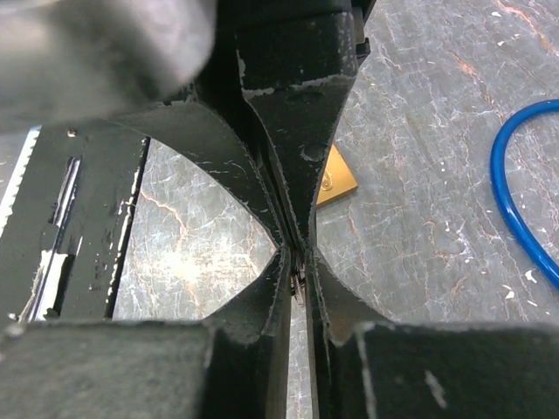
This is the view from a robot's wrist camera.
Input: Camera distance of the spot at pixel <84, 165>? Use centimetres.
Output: 38.6 centimetres
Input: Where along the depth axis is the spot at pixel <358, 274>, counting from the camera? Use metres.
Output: 0.317 metres
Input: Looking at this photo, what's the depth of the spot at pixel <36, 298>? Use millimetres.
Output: 332 millimetres
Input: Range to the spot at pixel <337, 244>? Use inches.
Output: 13.0 inches
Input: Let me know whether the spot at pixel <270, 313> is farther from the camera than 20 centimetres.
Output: no
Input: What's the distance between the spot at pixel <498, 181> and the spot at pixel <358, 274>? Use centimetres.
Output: 15.4 centimetres
